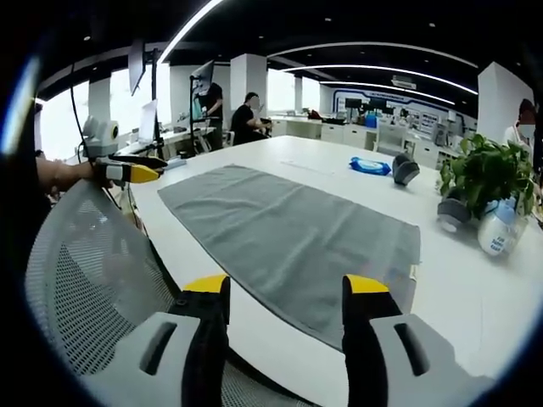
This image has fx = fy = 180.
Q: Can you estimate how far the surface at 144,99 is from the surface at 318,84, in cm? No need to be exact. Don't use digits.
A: six hundred twenty-nine centimetres
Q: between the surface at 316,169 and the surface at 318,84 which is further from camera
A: the surface at 318,84
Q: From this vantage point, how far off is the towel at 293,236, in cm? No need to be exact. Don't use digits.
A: thirty-three centimetres
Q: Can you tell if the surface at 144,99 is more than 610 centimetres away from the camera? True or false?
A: false
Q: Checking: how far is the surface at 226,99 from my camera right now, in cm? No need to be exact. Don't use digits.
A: four hundred forty-seven centimetres
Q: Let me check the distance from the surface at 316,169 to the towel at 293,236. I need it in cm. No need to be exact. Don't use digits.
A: forty-one centimetres
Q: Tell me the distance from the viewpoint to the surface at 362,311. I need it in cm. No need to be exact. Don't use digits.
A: six centimetres
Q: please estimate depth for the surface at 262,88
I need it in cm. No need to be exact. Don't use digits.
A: four hundred thirty-one centimetres
